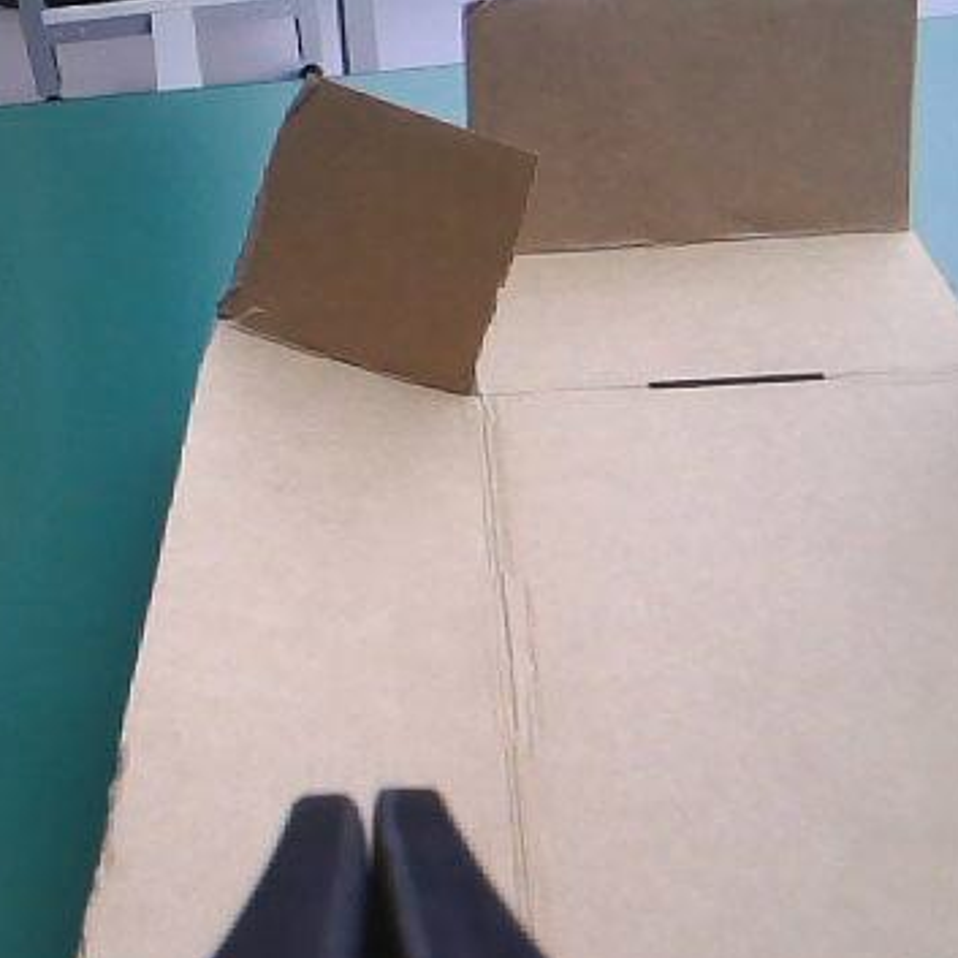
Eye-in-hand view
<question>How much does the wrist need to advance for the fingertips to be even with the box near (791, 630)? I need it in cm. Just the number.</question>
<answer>24.4</answer>
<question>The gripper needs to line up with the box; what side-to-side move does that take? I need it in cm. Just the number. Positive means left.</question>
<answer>-12.4</answer>
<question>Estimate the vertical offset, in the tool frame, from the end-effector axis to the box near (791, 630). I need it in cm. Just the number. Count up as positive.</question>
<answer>-8.7</answer>
